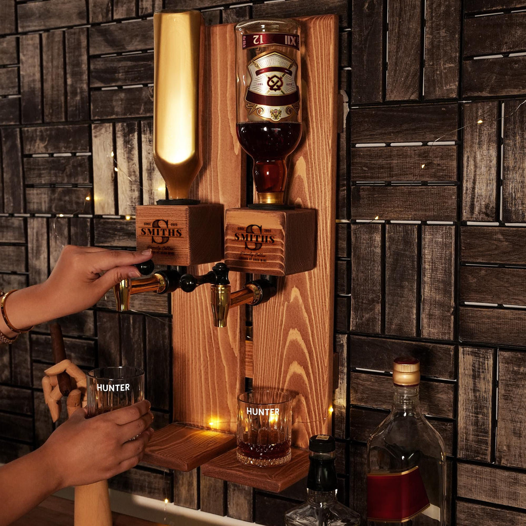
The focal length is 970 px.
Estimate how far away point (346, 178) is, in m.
1.343
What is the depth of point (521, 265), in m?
1.254
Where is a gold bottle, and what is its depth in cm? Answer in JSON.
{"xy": [177, 98], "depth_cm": 134.9}
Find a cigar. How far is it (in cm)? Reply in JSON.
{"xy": [59, 357], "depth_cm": 147.8}
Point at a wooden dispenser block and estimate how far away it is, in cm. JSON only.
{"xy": [270, 241], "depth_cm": 125.6}
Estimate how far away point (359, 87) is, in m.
1.322
